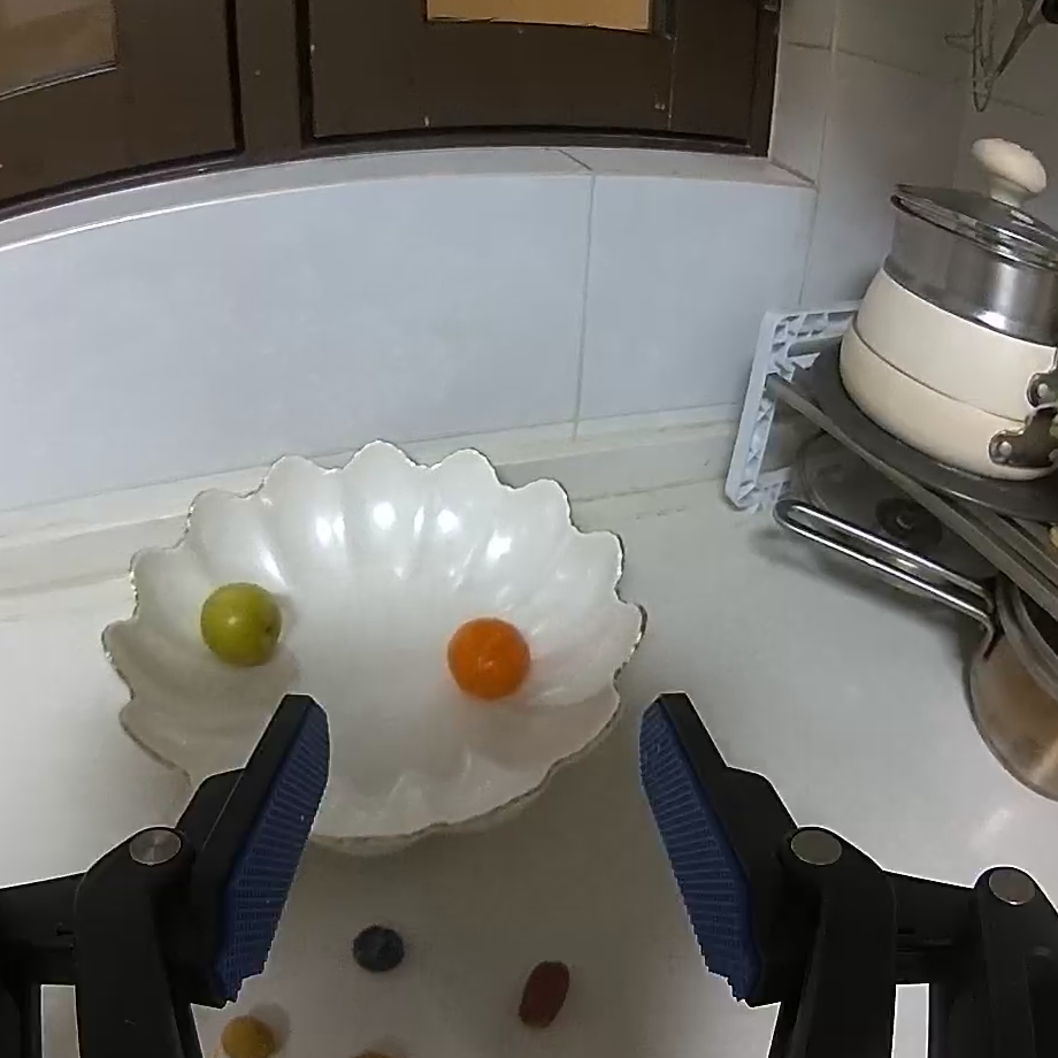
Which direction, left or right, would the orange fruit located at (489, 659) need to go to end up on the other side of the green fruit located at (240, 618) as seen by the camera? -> left
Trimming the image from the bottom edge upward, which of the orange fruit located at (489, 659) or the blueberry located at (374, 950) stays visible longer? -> the orange fruit
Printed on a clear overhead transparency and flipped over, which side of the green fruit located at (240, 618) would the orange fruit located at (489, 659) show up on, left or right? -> left
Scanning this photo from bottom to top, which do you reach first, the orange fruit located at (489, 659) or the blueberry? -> the blueberry
